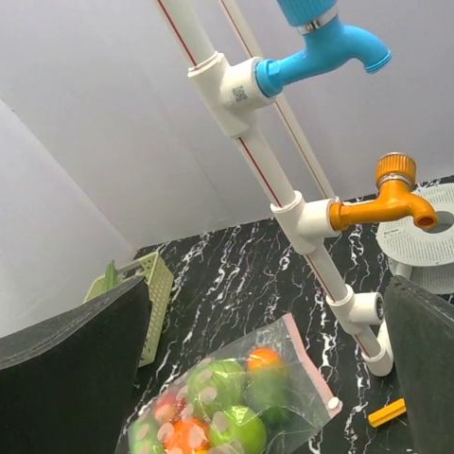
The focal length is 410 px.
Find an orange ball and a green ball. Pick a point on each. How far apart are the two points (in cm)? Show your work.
Orange ball: pixel (194, 429), depth ≈ 54.1 cm
Green ball: pixel (235, 427), depth ≈ 53.8 cm
Offset in the image plane ≈ 5.6 cm
Depth offset = 54.1 − 53.8 = 0.3 cm
Total distance = √(offset in the image plane² + depth offset²) = √(5.6² + 0.3²) = 5.6 cm
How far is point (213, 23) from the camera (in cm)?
76.8
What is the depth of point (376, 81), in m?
0.776
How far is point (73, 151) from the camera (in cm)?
109.7
